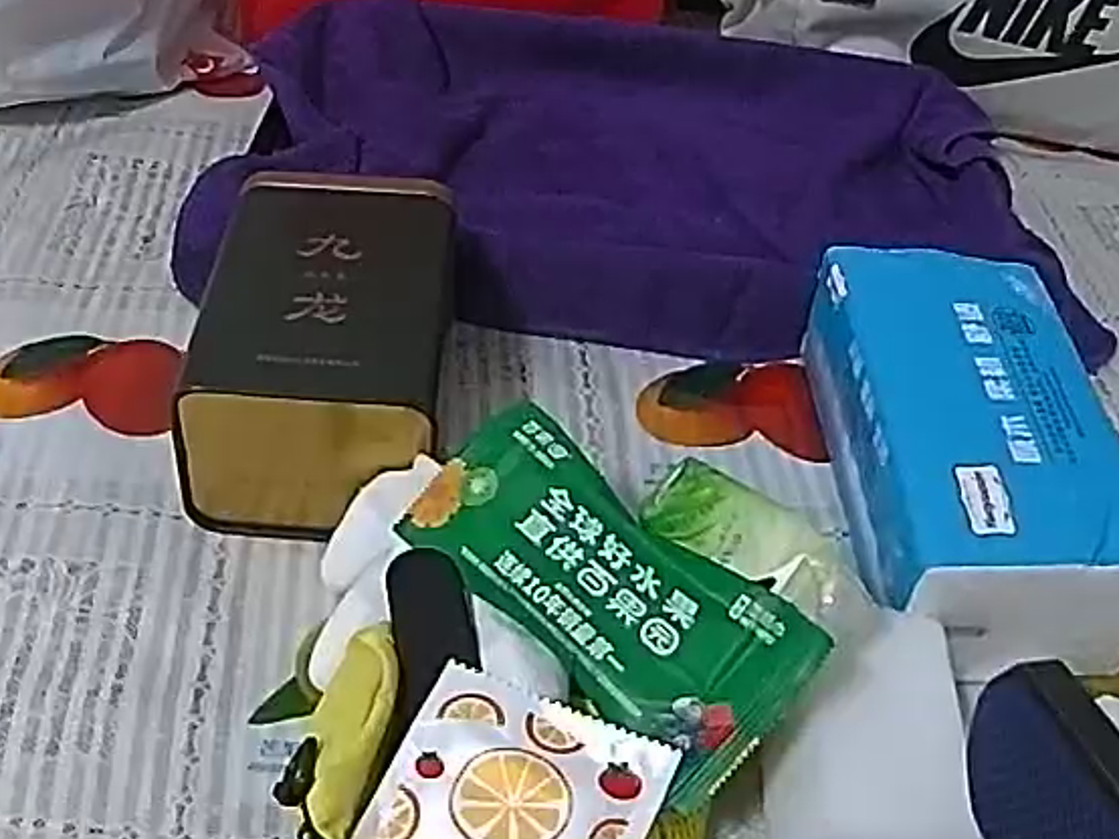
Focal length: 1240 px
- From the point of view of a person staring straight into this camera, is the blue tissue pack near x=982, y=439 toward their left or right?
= left
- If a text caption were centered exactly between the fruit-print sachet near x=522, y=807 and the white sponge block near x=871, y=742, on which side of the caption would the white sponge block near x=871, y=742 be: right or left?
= right
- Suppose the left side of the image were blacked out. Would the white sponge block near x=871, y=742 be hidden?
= no
